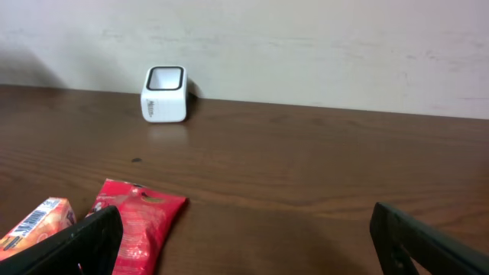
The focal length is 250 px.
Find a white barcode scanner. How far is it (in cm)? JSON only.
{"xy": [163, 94], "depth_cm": 47.8}
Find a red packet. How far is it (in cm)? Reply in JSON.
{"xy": [148, 207], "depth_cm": 27.1}
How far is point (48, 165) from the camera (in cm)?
38.4
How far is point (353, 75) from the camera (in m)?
0.55
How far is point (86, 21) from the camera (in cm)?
56.5
